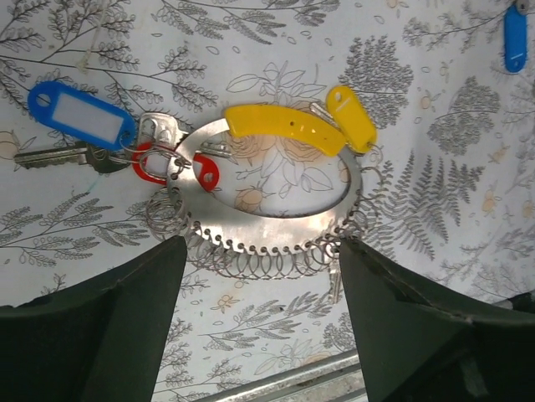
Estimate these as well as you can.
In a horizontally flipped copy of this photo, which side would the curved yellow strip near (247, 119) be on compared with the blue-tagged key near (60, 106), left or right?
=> Left
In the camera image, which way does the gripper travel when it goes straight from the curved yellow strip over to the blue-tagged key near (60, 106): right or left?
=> Left
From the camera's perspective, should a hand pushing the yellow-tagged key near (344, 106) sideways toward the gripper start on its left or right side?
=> Right
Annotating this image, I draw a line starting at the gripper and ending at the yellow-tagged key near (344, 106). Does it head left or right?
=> Right
